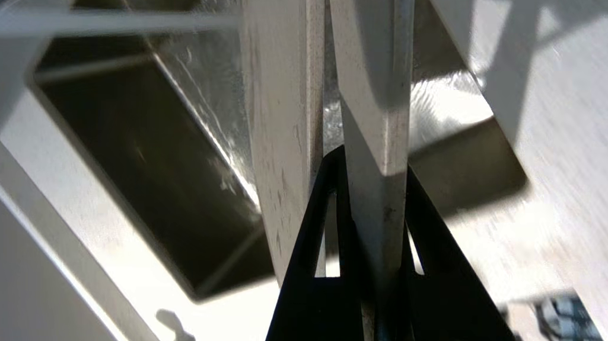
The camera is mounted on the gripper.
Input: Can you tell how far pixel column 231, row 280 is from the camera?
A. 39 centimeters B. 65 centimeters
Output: B
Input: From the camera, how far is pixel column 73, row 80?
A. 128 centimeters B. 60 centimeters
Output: B
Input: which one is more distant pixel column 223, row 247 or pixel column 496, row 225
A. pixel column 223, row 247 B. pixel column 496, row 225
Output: A
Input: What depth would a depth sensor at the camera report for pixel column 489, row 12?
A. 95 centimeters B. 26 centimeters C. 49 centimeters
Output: B
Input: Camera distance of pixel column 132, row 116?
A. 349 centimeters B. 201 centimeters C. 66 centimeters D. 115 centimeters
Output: C
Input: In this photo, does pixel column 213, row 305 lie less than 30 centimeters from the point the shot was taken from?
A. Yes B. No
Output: B
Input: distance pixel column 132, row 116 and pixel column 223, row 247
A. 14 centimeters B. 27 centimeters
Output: B
